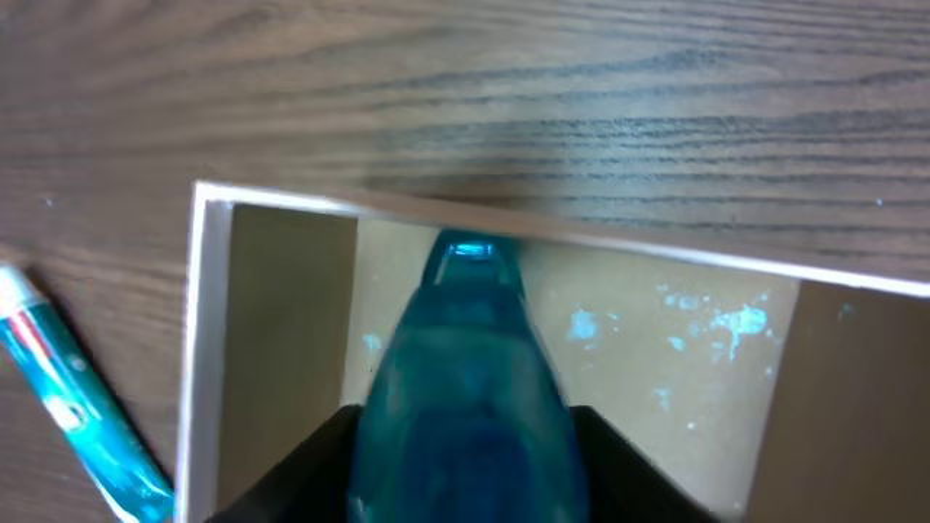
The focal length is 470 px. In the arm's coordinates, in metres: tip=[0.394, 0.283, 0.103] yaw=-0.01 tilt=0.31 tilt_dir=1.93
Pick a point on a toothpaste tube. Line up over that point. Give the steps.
Toothpaste tube: pixel (66, 384)
Where the gripper would land: (491, 306)
Gap right in the image ≈ -0.197 m
Gap up in the image ≈ -0.042 m
Image right, in the arm's axes = (cos(yaw), sin(yaw)) = (cos(-0.01), sin(-0.01)) = (1.000, -0.010)
Image up, in the arm's axes = (-sin(yaw), cos(yaw)) = (0.010, 1.000)
Move = gap right × image right + gap up × image up = -0.197 × (1.000, -0.010) + (-0.042) × (0.010, 1.000) = (-0.197, -0.040) m
Target = tip + move = (0.394, 0.283) + (-0.197, -0.040) = (0.197, 0.243) m
Distance to move = √((-0.197)² + (-0.040)²) = 0.201 m
Lined up before moving (within 0.02 m)? 0.201 ≥ 0.02, so no
